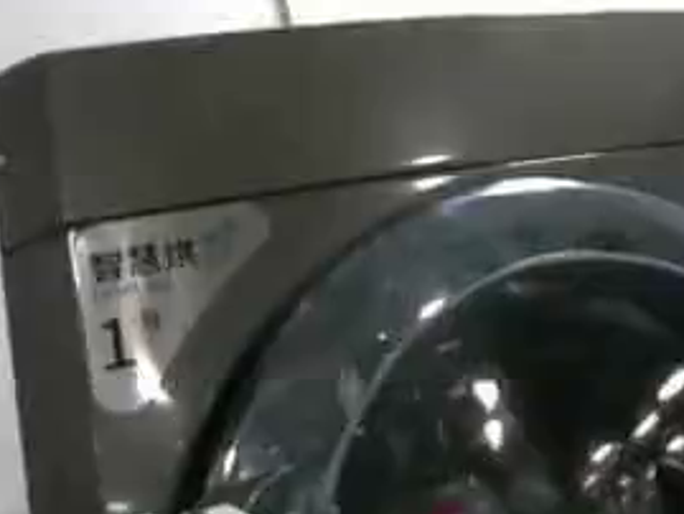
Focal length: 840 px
**Question:** What is the depth value of the dryer door at pixel (570, 395) in mm? A rough figure will do. Leave out the unit.
**Answer:** 561

**Question:** Please tell me the depth of the spot at pixel (593, 273) as seen from the camera. Give it in mm. A rough figure will do. Leave out the unit.
**Answer:** 558

**Question:** which one is more distant the spot at pixel (581, 105) or the spot at pixel (97, 377)
**Answer:** spot at pixel (581, 105)

**Question:** Estimate the camera's range to the spot at pixel (100, 240). Give it in mm. A rough figure will do. Leave out the unit.
**Answer:** 542

**Question:** Range to the spot at pixel (41, 484) in mm? A rough figure will do. Leave out the unit.
**Answer:** 506

**Question:** What's the camera's distance to the spot at pixel (517, 268) in mm? A rough figure will do. Leave out the unit.
**Answer:** 546

**Question:** distance the spot at pixel (181, 110) and the dryer door at pixel (570, 395)
Give it in mm. A rough figure will do. Leave out the unit.
**Answer:** 328

